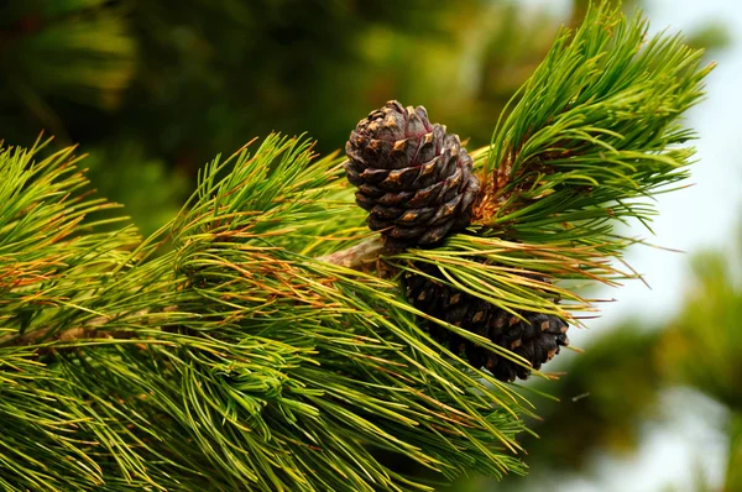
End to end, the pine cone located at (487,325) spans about 0.068 m.
